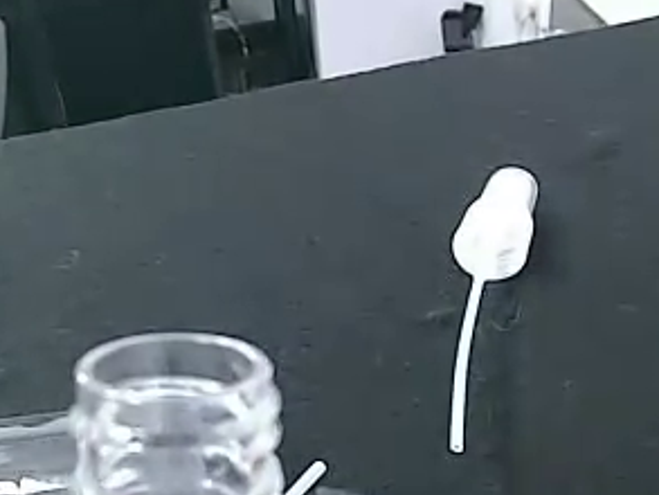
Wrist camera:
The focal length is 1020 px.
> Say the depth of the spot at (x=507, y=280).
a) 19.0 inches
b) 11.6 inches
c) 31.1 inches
b) 11.6 inches
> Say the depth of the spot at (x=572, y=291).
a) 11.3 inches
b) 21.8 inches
a) 11.3 inches
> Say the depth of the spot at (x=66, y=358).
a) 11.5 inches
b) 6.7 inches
a) 11.5 inches
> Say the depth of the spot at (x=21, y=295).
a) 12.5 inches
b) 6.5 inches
a) 12.5 inches
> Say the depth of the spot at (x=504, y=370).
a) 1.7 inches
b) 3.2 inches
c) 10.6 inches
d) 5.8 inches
c) 10.6 inches
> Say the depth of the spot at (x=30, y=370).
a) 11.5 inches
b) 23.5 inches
a) 11.5 inches
